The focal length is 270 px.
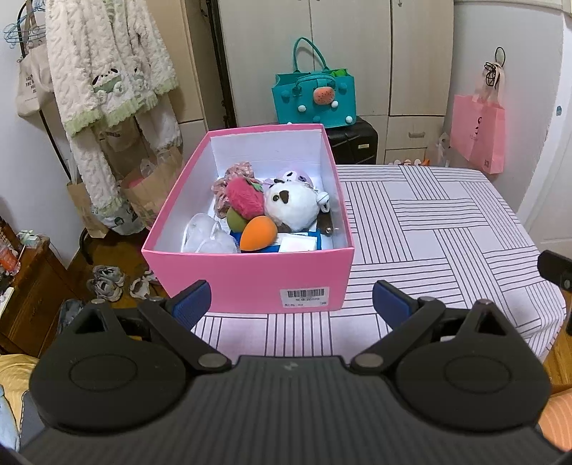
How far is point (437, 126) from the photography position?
3.939 ft

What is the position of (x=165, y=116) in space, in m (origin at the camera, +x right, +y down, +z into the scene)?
(-0.571, -0.480, 1.076)

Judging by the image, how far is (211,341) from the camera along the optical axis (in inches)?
10.84

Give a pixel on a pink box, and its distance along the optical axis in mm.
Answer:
[250, 279], 249 mm

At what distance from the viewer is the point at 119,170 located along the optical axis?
1235 mm

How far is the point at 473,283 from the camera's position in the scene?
29.9 cm

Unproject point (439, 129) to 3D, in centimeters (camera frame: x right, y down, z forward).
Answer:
(80.9, -48.6, 121.2)

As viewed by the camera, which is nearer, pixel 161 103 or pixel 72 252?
pixel 161 103

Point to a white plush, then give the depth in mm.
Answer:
(291, 205), 347 mm

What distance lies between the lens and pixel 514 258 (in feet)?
1.045

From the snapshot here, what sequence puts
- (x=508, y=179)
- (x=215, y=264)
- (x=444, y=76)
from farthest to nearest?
(x=444, y=76), (x=508, y=179), (x=215, y=264)

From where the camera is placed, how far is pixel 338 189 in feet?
0.985

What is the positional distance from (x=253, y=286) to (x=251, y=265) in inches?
1.30

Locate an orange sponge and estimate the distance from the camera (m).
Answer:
(257, 234), 0.339 m

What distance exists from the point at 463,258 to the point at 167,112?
1.240 metres

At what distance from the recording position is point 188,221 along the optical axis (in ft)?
1.178

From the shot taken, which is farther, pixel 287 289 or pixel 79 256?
pixel 79 256

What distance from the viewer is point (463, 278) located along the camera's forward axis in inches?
12.19

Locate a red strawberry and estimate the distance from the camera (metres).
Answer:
(245, 197), 0.344 metres

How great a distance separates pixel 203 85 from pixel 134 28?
17.95 inches

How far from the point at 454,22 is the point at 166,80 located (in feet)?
4.503
